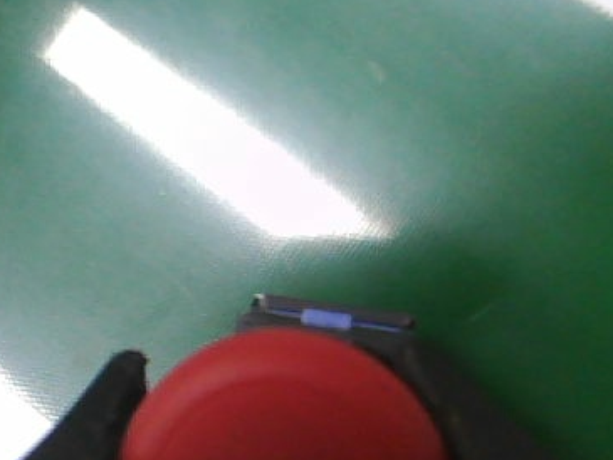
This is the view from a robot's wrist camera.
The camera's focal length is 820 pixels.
Compute the depth of the point at <59, 304> in camera coordinates.
[A] 36.3 cm
[B] 68.2 cm
[C] 19.3 cm
[D] 128.2 cm
=> C
Can you tell how far the point at <343, 123> is from the camera?
[A] 5.5 cm
[B] 10.2 cm
[C] 3.0 cm
[D] 18.8 cm
=> D
how far away is the point at <182, 162> from the camera in this shot
[A] 35.6 cm
[B] 19.2 cm
[C] 5.5 cm
[D] 10.3 cm
=> B
Depth of the point at <378, 299> from the viewer?
[A] 5.1 cm
[B] 9.7 cm
[C] 35.8 cm
[D] 18.7 cm
=> D
What's the distance from my viewpoint to the point at <518, 219>?
[A] 10.5 cm
[B] 18.4 cm
=> B
The point at <182, 162> from the point at <378, 299>, distance?
[A] 11.5 cm
[B] 5.5 cm
=> B
